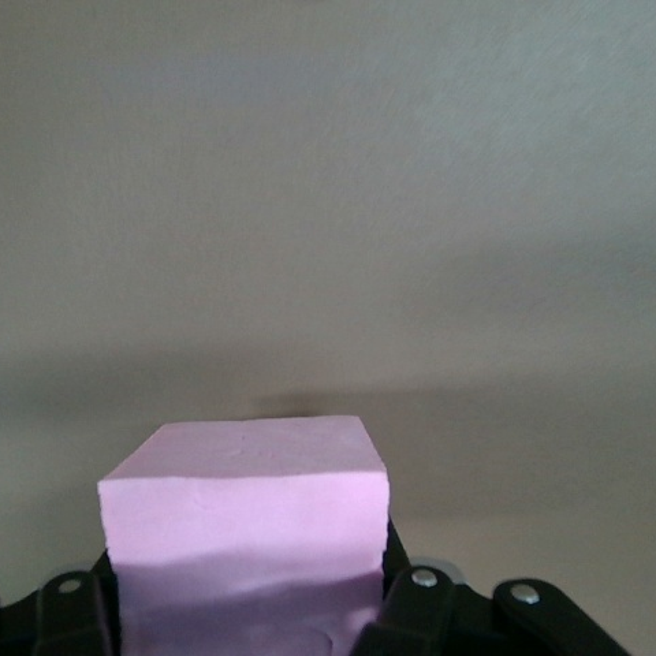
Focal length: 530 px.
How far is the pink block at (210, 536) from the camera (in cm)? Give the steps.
True size ~ 6.2 cm
Opposite edges: (105, 536), (386, 536)
Apparent size = 386 - 105 = 281 px
Distance from the camera = focal length * true size / apparent size = 530 * 6.2 / 281 = 11.7 cm
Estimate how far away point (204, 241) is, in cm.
20.8
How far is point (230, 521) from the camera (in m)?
0.115
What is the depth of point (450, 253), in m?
0.204
